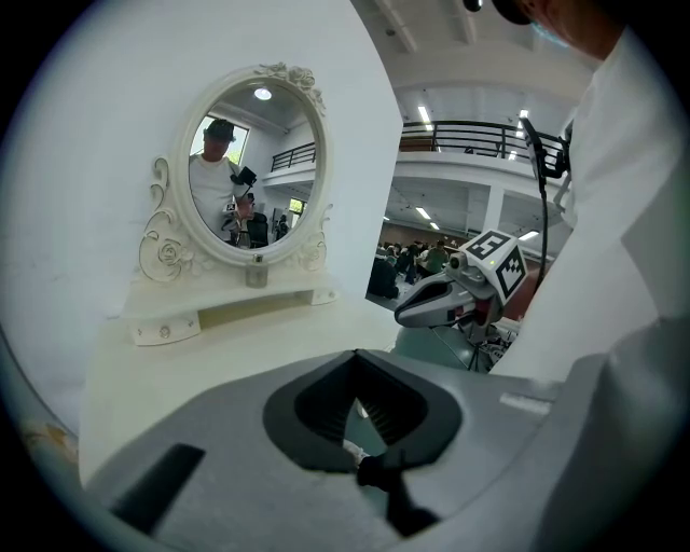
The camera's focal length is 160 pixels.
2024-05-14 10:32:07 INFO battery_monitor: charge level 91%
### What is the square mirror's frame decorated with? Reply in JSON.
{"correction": "The mirror is oval, not square", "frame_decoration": "carved flowers and scrolls"}

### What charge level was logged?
The logged charge level was 91%.

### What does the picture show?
It shows a fisheye view over a gripper of a cream vanity with an oval mirror, beside a person in white in a large hall.

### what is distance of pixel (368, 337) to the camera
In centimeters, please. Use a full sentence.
The distance from the camera to pixel (368, 337) is 52.9 cm.

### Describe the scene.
A cream vanity with an ornate oval mirror stands against a white wall, and the mirror reflects a person in a white top and dark cap. A gripper fills the foreground, and another gripper device with black-and-white markers is on the right. Behind them is a large indoor hall with a railed upper level and a group of people in the distance.

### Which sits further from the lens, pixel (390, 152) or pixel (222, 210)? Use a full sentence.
Between pixel (222, 210) and pixel (390, 152), the more distant from the lens is pixel (390, 152).

